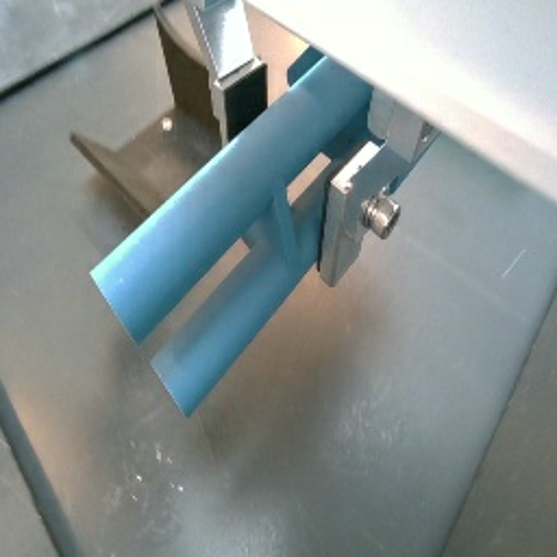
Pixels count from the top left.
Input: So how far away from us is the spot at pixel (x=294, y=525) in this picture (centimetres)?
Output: 16.9 centimetres.
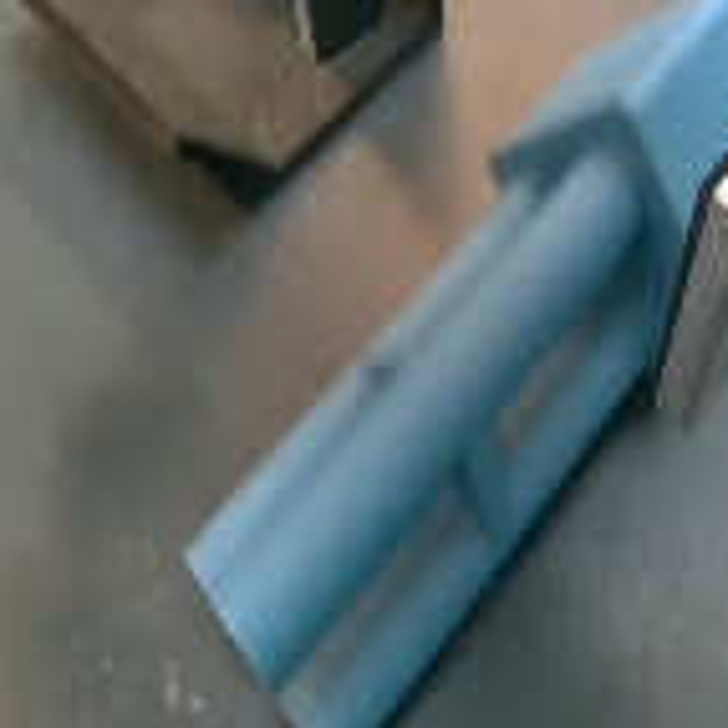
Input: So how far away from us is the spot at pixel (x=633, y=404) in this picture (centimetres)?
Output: 20.4 centimetres.
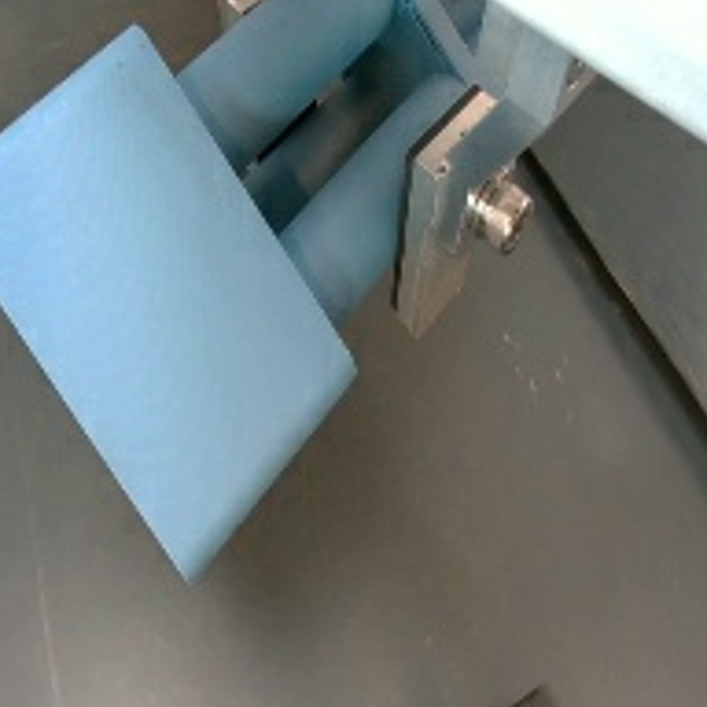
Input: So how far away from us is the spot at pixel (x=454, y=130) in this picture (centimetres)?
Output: 10.8 centimetres.
